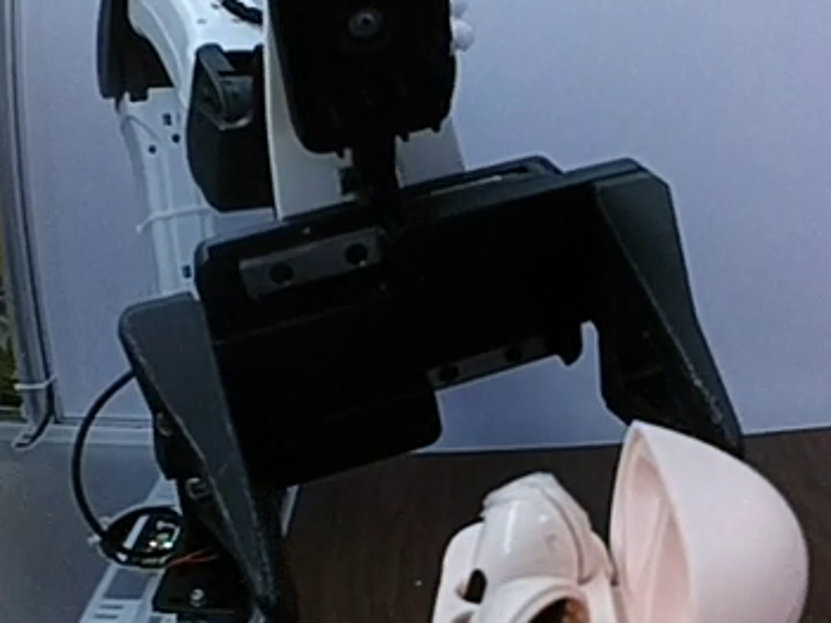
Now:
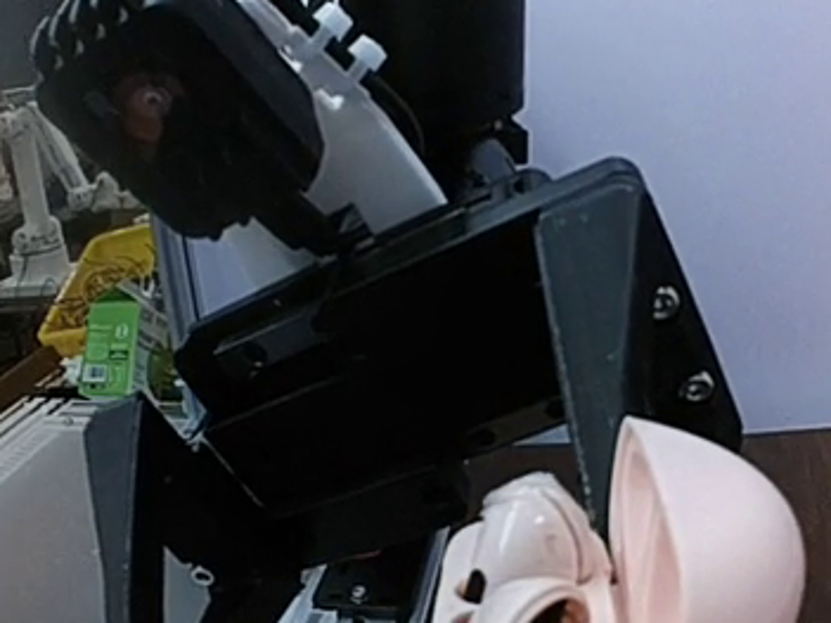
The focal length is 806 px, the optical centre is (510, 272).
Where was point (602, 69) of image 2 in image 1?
hidden
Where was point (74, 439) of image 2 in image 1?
out of view
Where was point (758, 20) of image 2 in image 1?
[600, 44]
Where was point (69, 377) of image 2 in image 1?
out of view
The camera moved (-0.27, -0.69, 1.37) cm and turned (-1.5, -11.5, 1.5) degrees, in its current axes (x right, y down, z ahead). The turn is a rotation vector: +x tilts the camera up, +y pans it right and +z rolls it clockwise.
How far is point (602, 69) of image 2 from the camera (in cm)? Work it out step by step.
In image 1: hidden, so can't triangulate
Estimated depth ~ 68.6 cm
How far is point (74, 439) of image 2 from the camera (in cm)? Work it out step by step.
In image 1: out of view, so can't triangulate
Estimated depth ~ 76.0 cm
